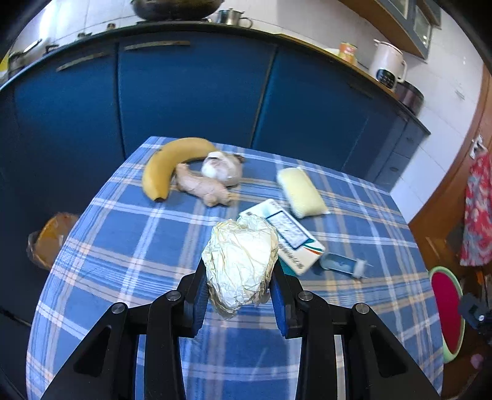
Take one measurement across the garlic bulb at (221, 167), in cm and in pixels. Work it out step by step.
True size: about 5.4 cm
Endpoints: (202, 164), (242, 172)
Apparent size = sqrt((242 - 202)^2 + (172 - 164)^2) = 41 px
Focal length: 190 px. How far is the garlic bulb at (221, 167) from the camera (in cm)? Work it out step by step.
Distance = focal length * true size / apparent size = 190 * 5.4 / 41 = 25.0 cm
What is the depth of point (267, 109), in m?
0.480
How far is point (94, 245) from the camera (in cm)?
15.6
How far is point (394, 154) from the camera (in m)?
0.816
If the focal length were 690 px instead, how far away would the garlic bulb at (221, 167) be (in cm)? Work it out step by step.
Distance = focal length * true size / apparent size = 690 * 5.4 / 41 = 90.9 cm
